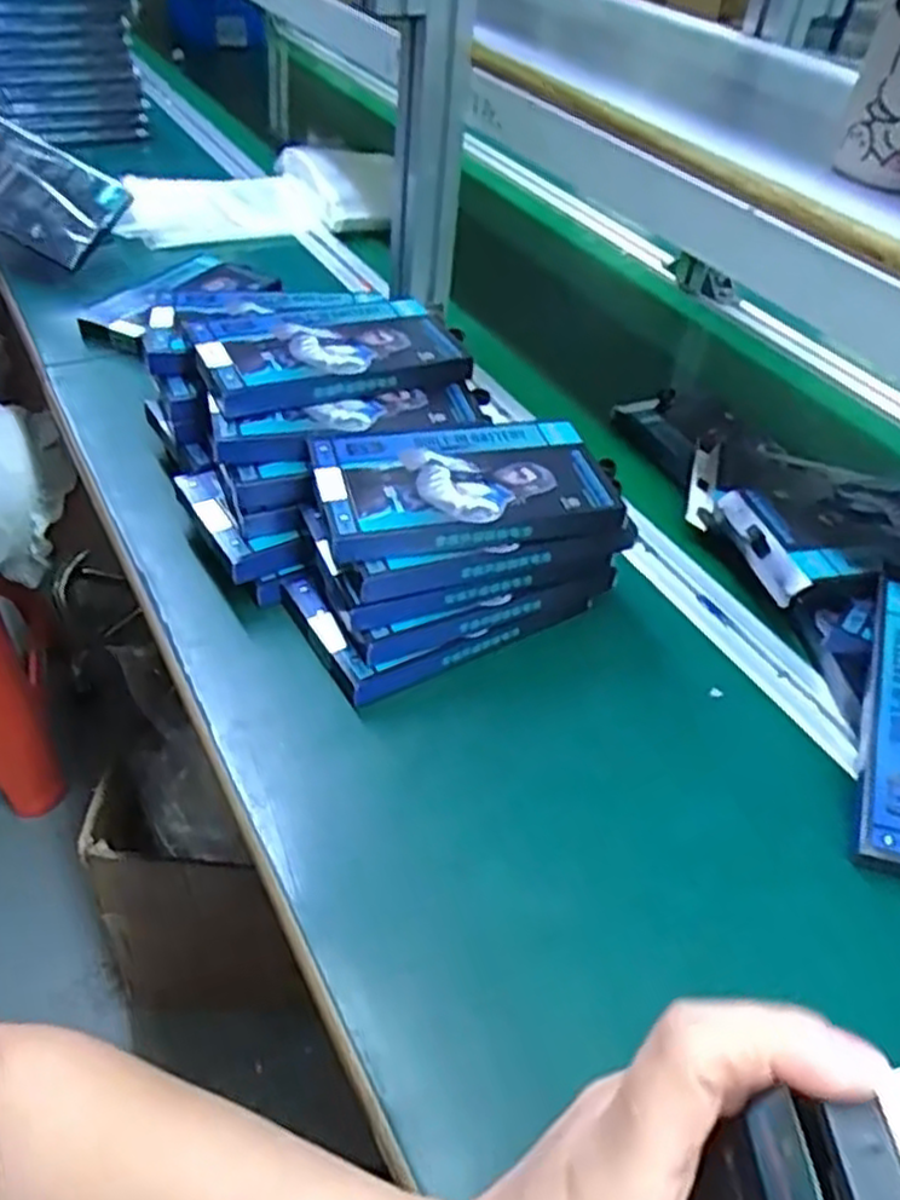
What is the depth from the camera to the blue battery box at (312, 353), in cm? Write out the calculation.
Opposite edges: (199, 373), (450, 334)
Physical size across the view ≈ 16.3 cm
Size in pixels = √((450 − 199)² + (373 − 334)²) = 254 px
Focal length ≈ 870 px
Depth = focal length × physical size / size in pixels = 870 × 16.3 / 254 = 55.8 cm
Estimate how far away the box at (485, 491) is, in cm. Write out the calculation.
Opposite edges: (318, 503), (603, 469)
Physical size across the view ≈ 16.3 cm
Size in pixels = √((603 − 318)² + (503 − 469)²) = 287 px
Depth = focal length × physical size / size in pixels = 870 × 16.3 / 287 = 49.4 cm
